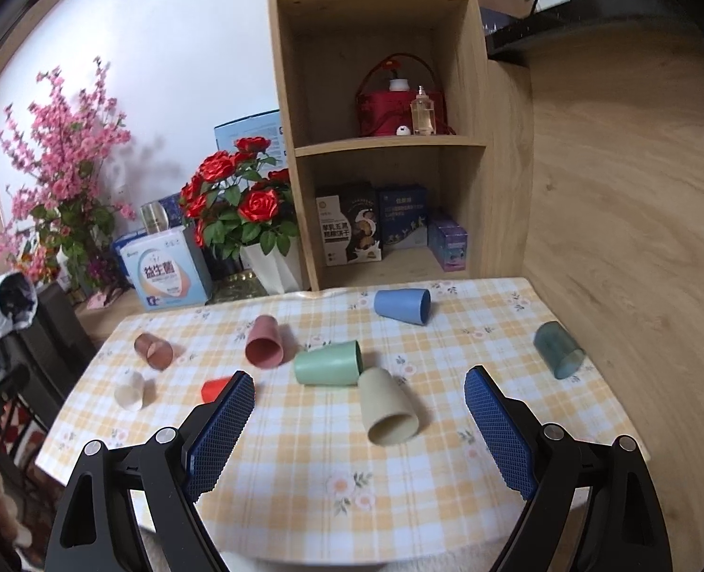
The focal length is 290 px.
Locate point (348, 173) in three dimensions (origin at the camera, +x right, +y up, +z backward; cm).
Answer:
(-1.3, 36.7, -90.3)

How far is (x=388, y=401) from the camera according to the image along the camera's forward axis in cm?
35.1

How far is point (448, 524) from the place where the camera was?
24.4cm

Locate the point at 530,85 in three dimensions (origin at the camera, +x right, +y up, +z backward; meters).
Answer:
(0.395, 0.457, -0.446)

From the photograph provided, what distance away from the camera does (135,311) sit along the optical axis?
0.837m

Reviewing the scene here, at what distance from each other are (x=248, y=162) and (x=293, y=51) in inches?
14.36

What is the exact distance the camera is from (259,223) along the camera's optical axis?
1.925ft

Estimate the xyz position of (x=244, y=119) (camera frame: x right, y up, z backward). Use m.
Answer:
(-0.326, 0.506, -0.738)

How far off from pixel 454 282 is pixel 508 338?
0.733 feet

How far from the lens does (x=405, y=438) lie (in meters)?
0.358

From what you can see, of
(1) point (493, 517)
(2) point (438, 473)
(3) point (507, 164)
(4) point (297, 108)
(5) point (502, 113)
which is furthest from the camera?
(4) point (297, 108)

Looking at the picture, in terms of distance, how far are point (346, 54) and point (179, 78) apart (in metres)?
0.590

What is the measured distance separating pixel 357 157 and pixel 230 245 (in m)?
0.496

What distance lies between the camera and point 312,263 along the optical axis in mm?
670

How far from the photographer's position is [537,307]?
57.7 cm

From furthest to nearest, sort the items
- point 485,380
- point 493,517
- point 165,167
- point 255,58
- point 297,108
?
1. point 165,167
2. point 255,58
3. point 297,108
4. point 493,517
5. point 485,380

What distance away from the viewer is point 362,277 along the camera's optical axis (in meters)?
0.828

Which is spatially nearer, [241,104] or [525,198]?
[525,198]

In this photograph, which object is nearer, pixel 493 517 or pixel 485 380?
pixel 485 380

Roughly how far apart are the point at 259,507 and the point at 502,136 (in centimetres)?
80.0

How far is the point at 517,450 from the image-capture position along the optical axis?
0.064 meters

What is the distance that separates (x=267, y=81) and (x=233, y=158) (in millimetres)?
474

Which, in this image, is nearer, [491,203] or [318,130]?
[491,203]
